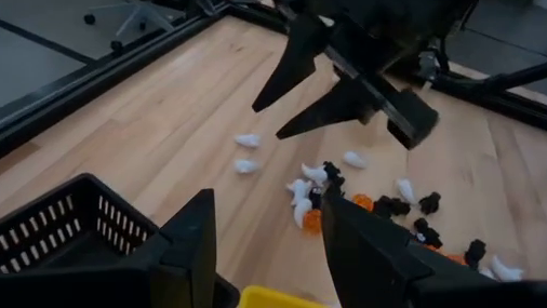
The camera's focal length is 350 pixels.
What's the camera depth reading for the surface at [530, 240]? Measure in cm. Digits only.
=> 41.8
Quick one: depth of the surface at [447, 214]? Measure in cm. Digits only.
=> 41.6
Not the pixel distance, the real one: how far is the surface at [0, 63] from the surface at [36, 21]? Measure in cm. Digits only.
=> 59.8
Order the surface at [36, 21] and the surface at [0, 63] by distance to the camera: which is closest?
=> surface at [0, 63]
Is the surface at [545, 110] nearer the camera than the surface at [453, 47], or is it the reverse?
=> surface at [545, 110]
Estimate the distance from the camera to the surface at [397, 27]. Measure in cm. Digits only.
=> 23.1
